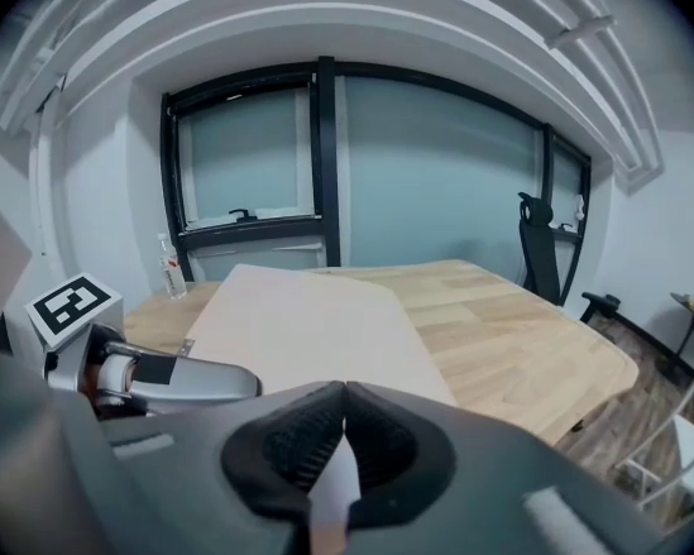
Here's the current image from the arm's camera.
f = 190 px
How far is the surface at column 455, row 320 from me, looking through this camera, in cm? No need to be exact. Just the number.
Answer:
39
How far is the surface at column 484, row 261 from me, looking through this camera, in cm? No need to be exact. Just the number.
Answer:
126
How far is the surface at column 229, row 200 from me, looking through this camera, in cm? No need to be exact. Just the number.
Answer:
95
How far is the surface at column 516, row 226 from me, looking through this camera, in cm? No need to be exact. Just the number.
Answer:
120
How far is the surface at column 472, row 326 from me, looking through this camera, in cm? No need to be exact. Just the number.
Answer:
36
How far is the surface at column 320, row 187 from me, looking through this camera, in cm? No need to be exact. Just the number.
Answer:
92
